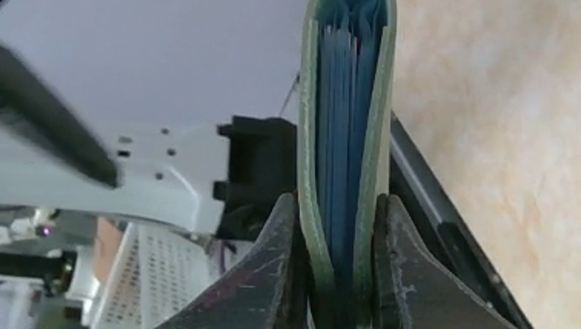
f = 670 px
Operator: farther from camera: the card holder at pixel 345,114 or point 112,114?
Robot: point 112,114
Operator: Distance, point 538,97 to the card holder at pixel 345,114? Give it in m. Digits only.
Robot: 0.316
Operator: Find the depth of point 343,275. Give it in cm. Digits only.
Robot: 11.2
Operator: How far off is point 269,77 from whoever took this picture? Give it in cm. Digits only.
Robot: 79.4
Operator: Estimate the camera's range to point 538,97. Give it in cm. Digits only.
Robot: 40.7
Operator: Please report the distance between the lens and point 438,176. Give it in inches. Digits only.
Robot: 19.4
